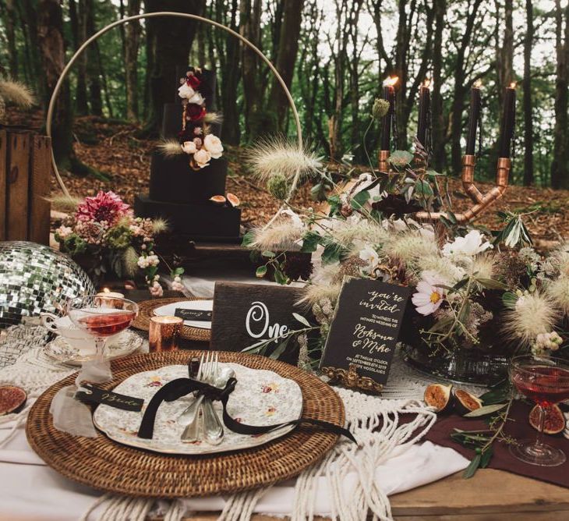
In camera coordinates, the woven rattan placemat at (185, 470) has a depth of 76.8 centimeters.
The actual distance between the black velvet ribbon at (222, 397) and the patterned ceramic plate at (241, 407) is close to 3.9 centimeters.
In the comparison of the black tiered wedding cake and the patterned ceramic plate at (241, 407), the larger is the black tiered wedding cake.
